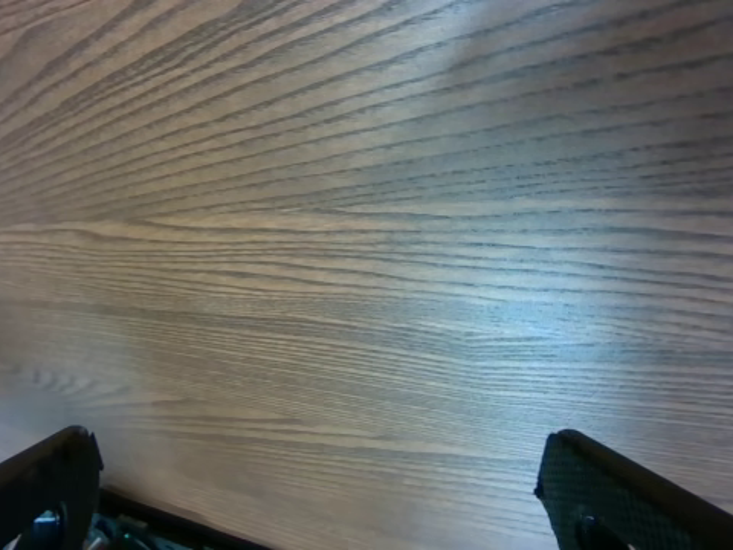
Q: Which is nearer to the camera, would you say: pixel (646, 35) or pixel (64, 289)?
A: Pixel (646, 35), it seems.
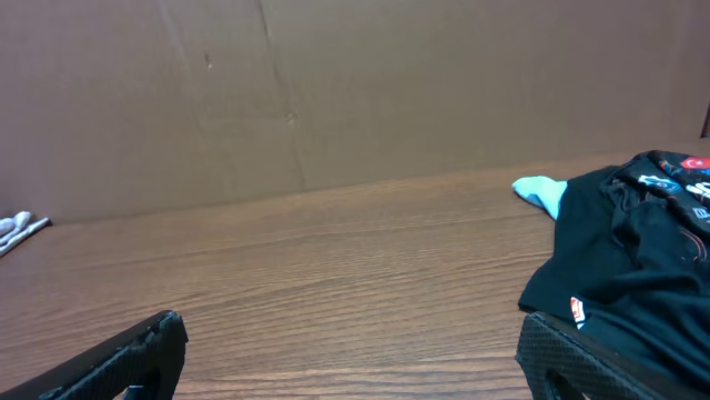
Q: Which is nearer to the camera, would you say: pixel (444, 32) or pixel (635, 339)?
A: Pixel (635, 339), it seems.
